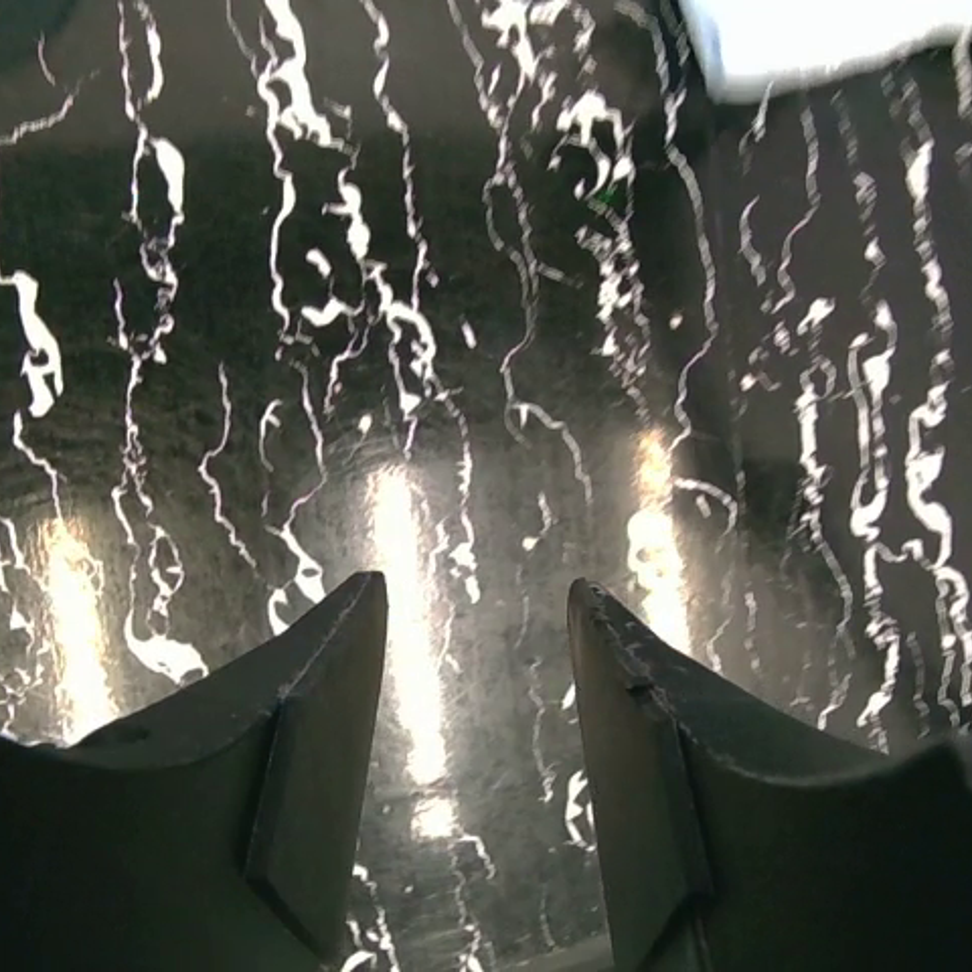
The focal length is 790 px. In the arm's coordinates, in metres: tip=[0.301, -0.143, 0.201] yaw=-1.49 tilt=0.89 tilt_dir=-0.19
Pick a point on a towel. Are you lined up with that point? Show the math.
Towel: at (760, 49)
Spot straight below the gripper: (338, 530)
Gap right in the picture ~ 0.197 m
Gap up in the picture ~ 0.231 m
Picture right, in the arm's axes = (cos(yaw), sin(yaw)) = (cos(-1.49), sin(-1.49)) = (0.081, -0.997)
Picture up, in the arm's axes = (-sin(yaw), cos(yaw)) = (0.997, 0.081)
Move = gap right * picture right + gap up * picture up = 0.197 * (0.081, -0.997) + 0.231 * (0.997, 0.081) = (0.246, -0.178) m
Goal = tip + move = (0.301, -0.143) + (0.246, -0.178) = (0.547, -0.321) m
Distance to move = sqrt(0.246**2 + (-0.178)**2) = 0.304 m
Lined up (within 0.02 m)? 0.304 >= 0.02, so no
